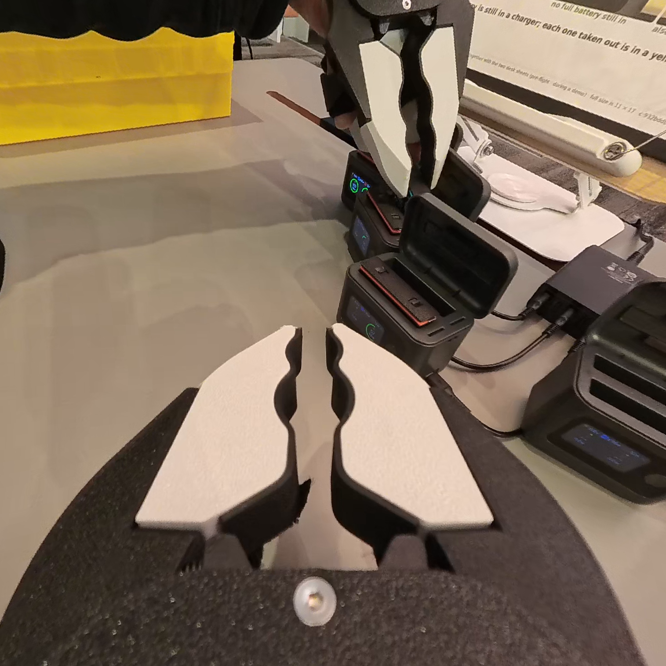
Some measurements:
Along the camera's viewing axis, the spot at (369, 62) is 22.9 centimetres out.
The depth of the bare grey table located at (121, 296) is 24.5 centimetres.
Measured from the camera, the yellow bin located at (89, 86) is 36.8 centimetres away.
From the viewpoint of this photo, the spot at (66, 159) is 35.6 centimetres away.
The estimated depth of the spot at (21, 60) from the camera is 32.3 centimetres.
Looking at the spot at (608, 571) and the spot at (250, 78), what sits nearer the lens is the spot at (608, 571).
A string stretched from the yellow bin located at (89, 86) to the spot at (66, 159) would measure 8.1 centimetres.
